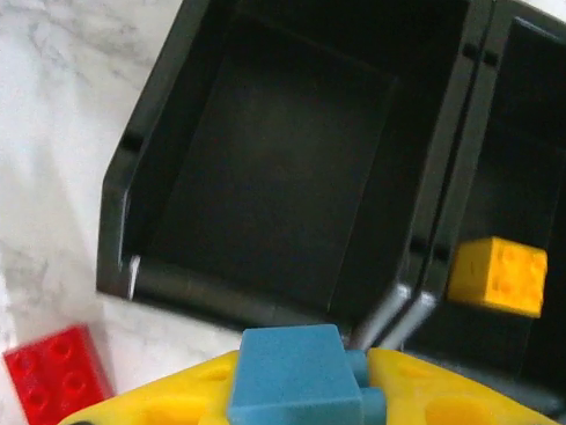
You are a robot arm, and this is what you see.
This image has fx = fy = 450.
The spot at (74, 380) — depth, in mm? Around 200 mm.
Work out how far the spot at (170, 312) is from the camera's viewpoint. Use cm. Around 20.3 cm.
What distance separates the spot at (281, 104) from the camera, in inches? Around 10.2 in.
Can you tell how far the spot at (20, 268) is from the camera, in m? Around 0.224 m.
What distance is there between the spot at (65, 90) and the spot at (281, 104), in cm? Around 11.4 cm.
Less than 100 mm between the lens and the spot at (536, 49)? No.
